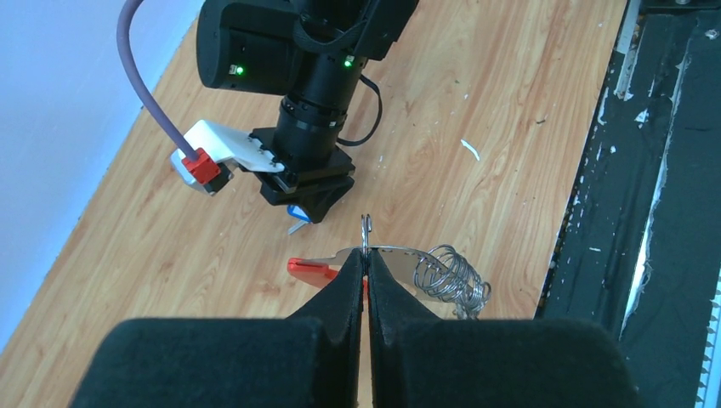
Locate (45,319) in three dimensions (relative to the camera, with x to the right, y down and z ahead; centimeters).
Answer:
(-50.4, 17.5, 56.8)

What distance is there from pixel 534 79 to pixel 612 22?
0.10 meters

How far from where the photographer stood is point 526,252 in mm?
358

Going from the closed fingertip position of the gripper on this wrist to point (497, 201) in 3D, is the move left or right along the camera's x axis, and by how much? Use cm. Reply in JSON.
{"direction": "right", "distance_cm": 13.8}

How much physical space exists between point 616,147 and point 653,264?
11.8cm

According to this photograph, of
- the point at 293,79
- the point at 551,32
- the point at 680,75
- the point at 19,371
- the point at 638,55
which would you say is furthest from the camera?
the point at 19,371

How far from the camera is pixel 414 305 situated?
0.291 ft

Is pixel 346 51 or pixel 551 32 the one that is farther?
pixel 551 32

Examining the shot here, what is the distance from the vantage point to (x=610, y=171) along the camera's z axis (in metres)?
0.36

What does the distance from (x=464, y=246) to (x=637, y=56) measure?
0.27 m

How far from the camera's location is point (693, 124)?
0.34 meters

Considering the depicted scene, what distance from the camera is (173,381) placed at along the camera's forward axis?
3.1 cm

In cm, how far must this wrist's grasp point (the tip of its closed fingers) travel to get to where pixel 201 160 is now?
18.9

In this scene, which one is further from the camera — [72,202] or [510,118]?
[72,202]

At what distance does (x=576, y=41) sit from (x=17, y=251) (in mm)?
857

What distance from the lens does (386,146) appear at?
456 millimetres

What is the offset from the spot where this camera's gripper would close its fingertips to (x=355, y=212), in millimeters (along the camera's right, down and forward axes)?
(-13, -13, 291)

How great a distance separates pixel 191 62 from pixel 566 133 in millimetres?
625

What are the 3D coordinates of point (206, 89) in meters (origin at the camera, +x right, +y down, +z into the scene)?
(-0.273, -0.201, 0.620)

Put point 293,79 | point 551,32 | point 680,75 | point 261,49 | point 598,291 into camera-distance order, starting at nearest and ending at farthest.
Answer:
point 261,49 < point 293,79 < point 598,291 < point 680,75 < point 551,32

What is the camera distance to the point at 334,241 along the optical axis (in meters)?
0.44

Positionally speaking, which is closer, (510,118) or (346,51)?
(346,51)

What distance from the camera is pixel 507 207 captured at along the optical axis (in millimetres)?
379

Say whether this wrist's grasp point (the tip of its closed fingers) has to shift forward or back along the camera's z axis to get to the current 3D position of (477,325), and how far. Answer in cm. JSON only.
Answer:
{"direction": "back", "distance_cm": 11.6}

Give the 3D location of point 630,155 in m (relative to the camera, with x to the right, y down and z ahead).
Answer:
(0.257, -0.051, 0.354)

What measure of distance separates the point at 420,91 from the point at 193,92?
40.5 cm

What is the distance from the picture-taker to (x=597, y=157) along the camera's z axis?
0.36m
